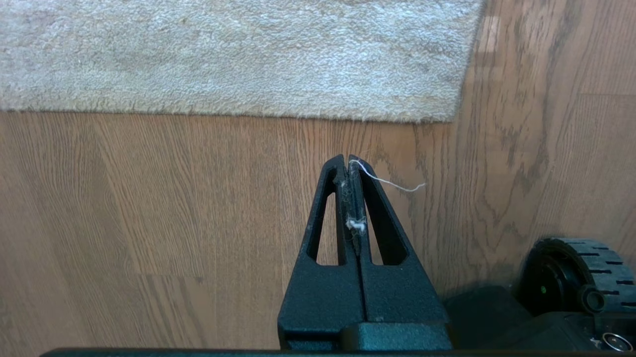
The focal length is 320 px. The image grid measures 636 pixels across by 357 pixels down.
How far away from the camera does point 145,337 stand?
63.0cm

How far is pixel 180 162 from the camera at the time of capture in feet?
1.517

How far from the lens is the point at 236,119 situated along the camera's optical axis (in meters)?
0.431

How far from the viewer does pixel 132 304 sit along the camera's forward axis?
594 millimetres

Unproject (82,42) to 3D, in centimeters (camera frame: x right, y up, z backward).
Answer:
(-28.9, 17.6, -39.0)

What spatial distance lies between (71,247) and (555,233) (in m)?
0.792

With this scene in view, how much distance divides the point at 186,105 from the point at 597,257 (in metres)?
0.556

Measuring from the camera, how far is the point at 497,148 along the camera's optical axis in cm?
43.4

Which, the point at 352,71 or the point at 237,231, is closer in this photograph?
the point at 352,71

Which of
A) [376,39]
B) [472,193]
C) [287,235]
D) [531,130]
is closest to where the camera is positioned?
[376,39]

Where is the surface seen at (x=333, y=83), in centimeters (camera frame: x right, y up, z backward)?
(2.0, 12.4, -39.0)

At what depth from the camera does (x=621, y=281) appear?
37.7 centimetres

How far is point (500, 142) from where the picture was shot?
0.431 meters

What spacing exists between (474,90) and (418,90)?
8.0 cm

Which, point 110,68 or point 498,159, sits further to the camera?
point 498,159

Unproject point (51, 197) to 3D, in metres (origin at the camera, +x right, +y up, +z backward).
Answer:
(-0.424, -0.019, -0.508)

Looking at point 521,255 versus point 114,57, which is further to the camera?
point 521,255

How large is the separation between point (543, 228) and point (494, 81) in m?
0.245

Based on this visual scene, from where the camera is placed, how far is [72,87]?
0.417 m

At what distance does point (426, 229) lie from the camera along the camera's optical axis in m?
0.493

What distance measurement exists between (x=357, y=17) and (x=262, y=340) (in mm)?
568

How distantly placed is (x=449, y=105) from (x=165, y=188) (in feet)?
1.363

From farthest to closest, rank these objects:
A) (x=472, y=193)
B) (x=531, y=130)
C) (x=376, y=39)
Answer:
(x=472, y=193) > (x=531, y=130) > (x=376, y=39)
